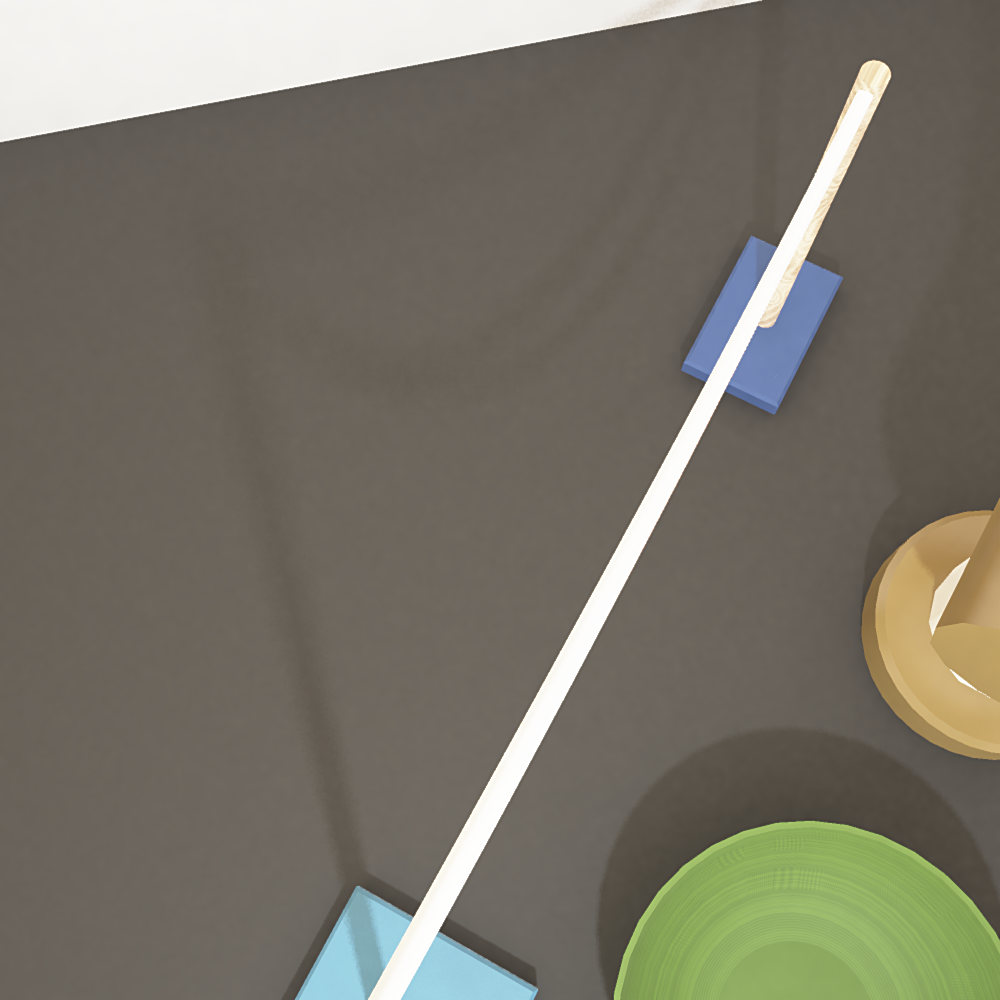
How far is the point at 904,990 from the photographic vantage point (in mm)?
614

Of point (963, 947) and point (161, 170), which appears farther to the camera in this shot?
point (161, 170)

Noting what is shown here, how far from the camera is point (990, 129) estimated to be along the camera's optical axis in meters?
0.78

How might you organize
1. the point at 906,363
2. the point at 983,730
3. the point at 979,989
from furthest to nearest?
the point at 906,363 > the point at 983,730 > the point at 979,989

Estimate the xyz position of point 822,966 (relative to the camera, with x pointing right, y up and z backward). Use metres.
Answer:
(0.166, -0.241, -0.622)

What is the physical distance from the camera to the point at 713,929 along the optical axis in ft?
2.04

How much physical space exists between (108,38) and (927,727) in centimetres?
61.0

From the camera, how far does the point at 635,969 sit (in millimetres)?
588

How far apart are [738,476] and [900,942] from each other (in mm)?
265

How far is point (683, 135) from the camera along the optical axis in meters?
0.78

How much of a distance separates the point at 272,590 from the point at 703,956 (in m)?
0.30

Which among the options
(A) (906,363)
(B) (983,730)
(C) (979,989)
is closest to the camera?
(C) (979,989)

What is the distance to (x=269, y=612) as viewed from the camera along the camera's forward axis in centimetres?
68.5

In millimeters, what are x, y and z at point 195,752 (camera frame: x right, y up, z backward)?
(-167, -139, -661)

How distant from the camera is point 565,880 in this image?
2.098ft

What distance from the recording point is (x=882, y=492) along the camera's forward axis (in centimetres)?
70.4

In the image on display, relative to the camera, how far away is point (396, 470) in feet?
2.33

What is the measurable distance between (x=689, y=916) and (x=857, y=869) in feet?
0.29

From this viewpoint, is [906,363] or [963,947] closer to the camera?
[963,947]

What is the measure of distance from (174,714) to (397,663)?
126mm

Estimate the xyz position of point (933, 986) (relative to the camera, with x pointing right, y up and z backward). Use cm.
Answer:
(21.8, -24.5, -60.6)

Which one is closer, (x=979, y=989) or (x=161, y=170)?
(x=979, y=989)

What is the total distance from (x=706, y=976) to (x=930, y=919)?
0.380ft
